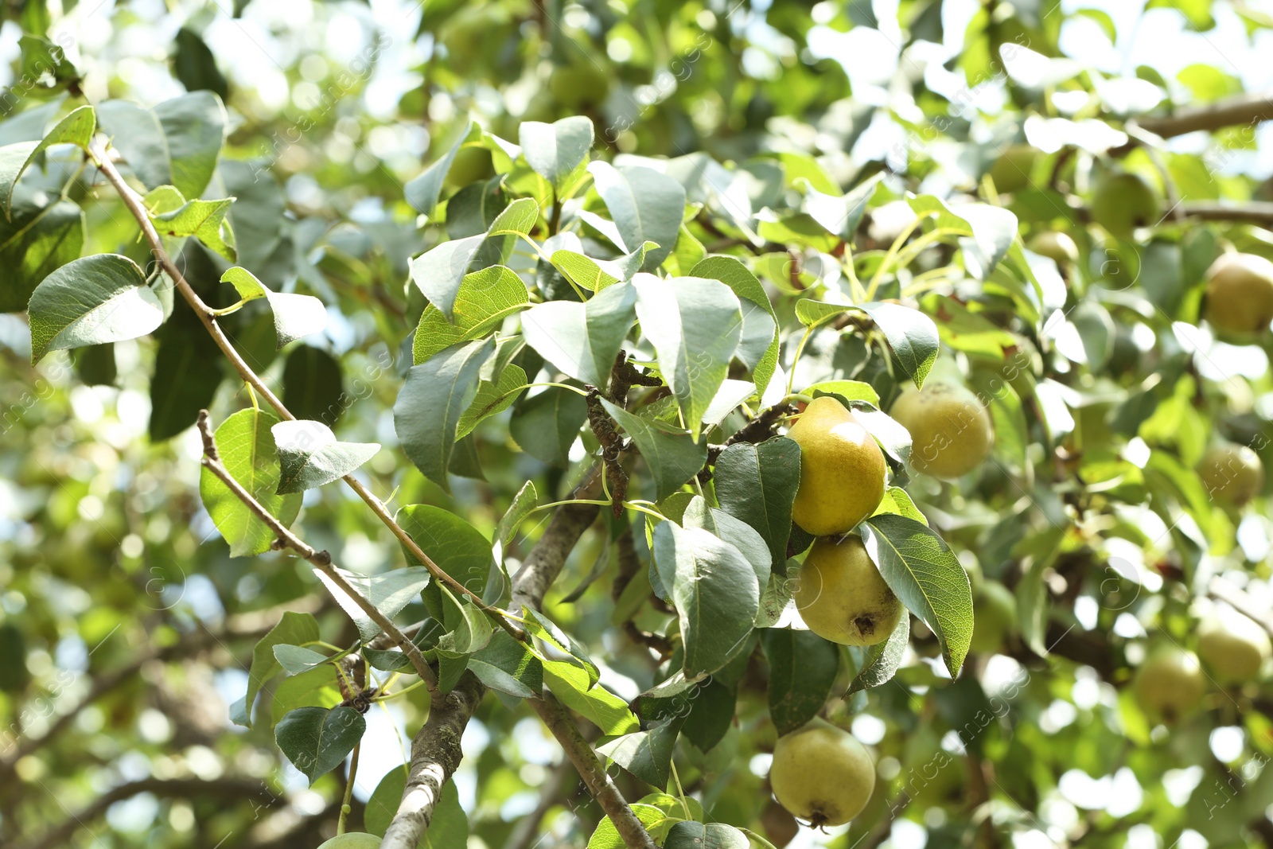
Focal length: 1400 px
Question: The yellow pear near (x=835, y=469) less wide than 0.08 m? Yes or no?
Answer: Yes.

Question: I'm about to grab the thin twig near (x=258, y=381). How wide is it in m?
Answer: 0.005

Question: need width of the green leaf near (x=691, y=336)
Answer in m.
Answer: 0.038

